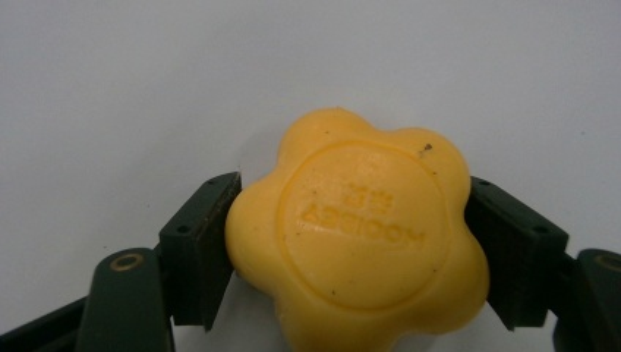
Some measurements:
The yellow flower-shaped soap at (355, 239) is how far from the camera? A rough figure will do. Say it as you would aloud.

Sixty-one millimetres

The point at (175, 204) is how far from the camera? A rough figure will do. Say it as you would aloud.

One hundred eight millimetres

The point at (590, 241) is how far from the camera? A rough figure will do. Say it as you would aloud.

One hundred three millimetres

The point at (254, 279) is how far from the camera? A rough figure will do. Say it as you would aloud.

Sixty-six millimetres

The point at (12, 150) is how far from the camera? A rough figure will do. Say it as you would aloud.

One hundred fifteen millimetres

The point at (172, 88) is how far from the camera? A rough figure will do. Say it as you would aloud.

One hundred twenty-two millimetres

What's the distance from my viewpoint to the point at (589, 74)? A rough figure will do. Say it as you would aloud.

One hundred twenty-two millimetres

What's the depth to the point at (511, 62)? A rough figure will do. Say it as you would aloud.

One hundred twenty-four millimetres

